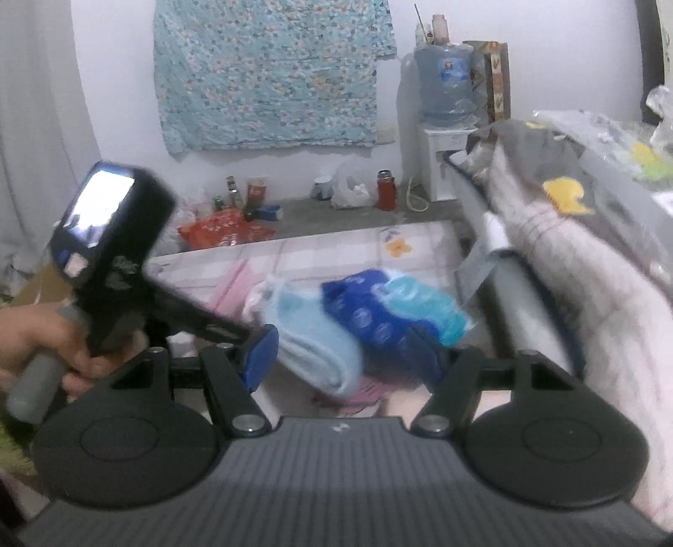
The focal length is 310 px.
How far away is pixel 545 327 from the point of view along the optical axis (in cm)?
18.5

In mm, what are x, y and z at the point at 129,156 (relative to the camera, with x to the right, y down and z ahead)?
(-1108, -533, 1285)

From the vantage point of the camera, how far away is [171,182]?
5.386 ft

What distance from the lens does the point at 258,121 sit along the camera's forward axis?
1.542 metres

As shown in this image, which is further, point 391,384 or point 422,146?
point 422,146

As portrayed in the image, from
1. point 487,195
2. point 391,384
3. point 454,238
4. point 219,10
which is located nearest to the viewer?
point 391,384

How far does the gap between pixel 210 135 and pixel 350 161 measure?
0.812 meters

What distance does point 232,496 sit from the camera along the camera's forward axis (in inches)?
1.49

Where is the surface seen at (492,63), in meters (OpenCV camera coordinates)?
(0.684, -0.904, 1.126)

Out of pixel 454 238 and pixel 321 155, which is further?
pixel 321 155

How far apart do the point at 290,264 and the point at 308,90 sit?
52.83 inches

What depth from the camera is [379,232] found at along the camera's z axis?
17.97 inches

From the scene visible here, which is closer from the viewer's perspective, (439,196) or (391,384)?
(391,384)

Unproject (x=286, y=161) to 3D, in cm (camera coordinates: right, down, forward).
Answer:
(-32.5, -55.0, 169.7)

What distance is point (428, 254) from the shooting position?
398 millimetres

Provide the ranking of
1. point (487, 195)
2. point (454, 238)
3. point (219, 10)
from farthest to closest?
point (219, 10)
point (454, 238)
point (487, 195)

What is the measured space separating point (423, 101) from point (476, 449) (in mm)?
1557

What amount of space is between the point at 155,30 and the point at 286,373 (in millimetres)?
2001

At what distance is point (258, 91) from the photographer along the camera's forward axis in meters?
1.452

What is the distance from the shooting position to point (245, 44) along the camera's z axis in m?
1.308

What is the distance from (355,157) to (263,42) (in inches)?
31.97

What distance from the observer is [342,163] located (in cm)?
167.8

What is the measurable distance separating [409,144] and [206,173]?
47.22 inches
